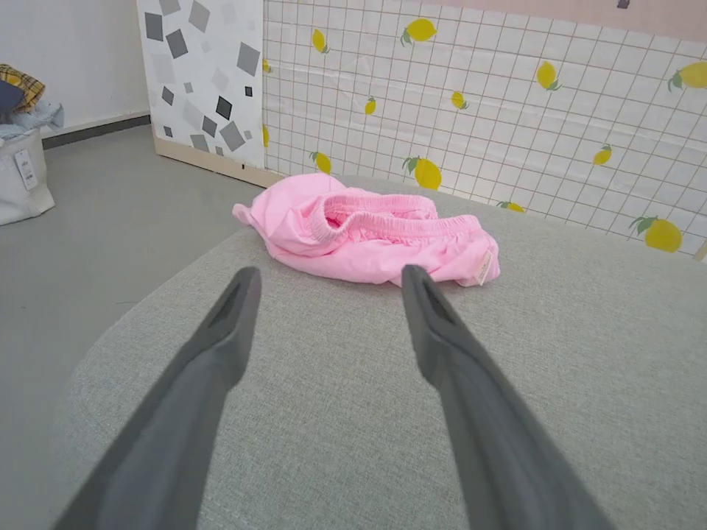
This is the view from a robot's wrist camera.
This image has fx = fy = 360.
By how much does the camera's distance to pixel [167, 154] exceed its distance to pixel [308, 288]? ~111.2 cm.
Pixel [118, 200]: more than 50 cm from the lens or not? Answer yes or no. Yes.
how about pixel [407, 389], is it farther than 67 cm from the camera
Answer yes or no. No.
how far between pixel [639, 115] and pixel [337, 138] ~75.0 cm.
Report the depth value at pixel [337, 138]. ~113.0 cm.
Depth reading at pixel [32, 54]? ~121.1 cm.
